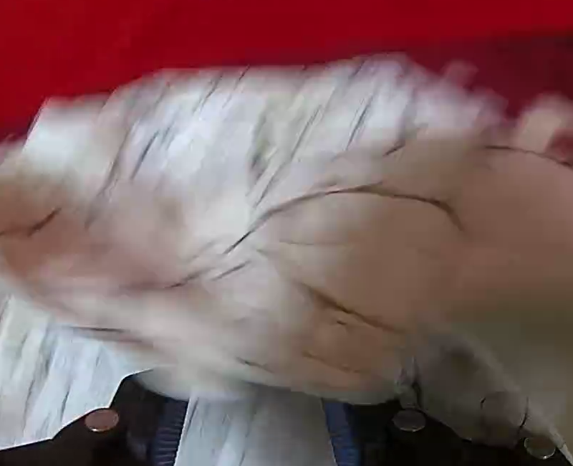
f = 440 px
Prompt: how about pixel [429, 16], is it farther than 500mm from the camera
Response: No

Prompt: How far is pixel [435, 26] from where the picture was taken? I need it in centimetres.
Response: 24.6cm

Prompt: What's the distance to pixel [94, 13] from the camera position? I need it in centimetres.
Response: 36.9cm

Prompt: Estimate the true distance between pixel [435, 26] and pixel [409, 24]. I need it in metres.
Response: 0.017m

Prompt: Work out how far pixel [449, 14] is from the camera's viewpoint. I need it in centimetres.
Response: 23.8cm

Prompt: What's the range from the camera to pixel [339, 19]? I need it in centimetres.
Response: 27.4cm

